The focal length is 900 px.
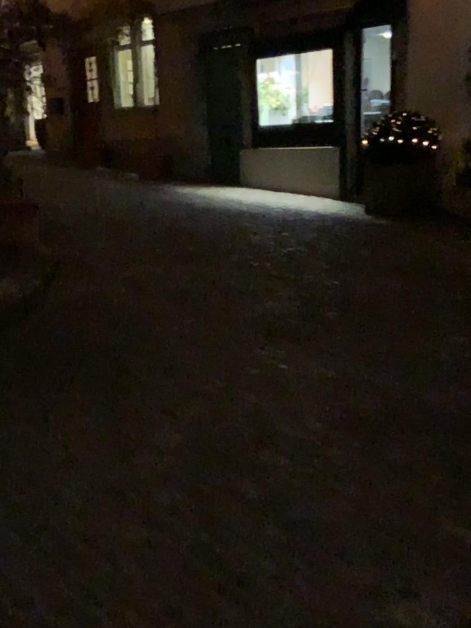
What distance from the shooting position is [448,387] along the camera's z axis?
442 cm

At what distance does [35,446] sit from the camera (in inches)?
144

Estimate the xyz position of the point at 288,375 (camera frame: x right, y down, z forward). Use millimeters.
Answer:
(274, 315, 4618)

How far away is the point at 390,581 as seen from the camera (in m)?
2.60

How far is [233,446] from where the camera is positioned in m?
3.65

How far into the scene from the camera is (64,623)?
7.81 ft

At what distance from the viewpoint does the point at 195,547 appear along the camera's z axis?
2.80 meters

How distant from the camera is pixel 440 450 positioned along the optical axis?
362 cm

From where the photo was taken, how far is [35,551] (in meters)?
2.78

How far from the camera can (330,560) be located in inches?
107

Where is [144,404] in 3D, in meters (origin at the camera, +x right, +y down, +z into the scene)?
(-0.42, 0.42, 4.18)
